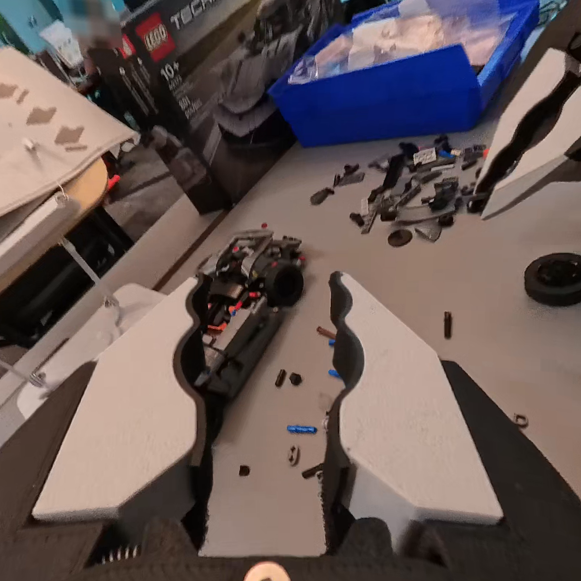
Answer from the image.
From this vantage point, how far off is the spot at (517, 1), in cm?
54.5cm

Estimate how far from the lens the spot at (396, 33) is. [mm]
501mm

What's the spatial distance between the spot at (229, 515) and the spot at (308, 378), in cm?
12.5cm

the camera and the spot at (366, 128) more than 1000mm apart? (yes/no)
No

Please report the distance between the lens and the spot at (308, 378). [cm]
33.9cm

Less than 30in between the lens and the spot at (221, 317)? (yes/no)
Yes

